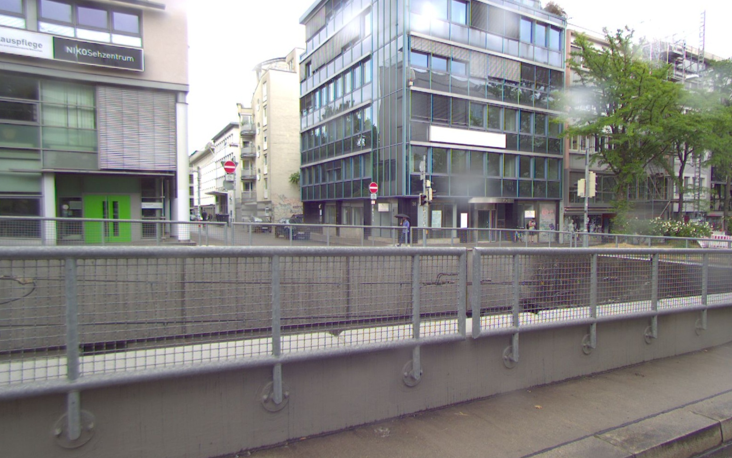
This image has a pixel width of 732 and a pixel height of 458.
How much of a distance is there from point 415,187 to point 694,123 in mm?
17590

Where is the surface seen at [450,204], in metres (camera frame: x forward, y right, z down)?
(30.36, 5.68, -1.56)

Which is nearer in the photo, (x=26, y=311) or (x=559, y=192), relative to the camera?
(x=26, y=311)

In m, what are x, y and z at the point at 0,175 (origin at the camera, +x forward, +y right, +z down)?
(18.27, -14.20, -1.98)

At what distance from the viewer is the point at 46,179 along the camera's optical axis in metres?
19.0

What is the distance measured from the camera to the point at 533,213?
3366cm

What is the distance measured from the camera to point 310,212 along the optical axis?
4334 centimetres

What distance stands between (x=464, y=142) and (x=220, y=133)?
60.1 meters

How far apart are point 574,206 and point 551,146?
5.34 meters

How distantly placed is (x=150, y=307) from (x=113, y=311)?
0.66 meters

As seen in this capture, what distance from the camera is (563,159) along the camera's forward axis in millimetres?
34706

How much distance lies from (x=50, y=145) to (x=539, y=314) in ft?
65.9

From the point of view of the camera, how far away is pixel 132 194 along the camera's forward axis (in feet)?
71.2

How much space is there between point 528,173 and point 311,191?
715 inches

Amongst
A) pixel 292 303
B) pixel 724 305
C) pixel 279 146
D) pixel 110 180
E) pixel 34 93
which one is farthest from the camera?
pixel 279 146

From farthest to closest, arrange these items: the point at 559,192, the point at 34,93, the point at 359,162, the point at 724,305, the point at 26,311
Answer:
the point at 559,192 → the point at 359,162 → the point at 34,93 → the point at 26,311 → the point at 724,305

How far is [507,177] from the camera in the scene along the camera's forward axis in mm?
31533

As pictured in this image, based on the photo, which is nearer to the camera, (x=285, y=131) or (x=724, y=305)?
(x=724, y=305)

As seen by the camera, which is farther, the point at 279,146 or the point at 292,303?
the point at 279,146

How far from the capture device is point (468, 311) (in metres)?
14.2

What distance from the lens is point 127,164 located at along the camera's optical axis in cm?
2027

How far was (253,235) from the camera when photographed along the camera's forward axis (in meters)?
11.0

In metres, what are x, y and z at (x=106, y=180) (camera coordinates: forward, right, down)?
(21.23, -11.78, -2.12)
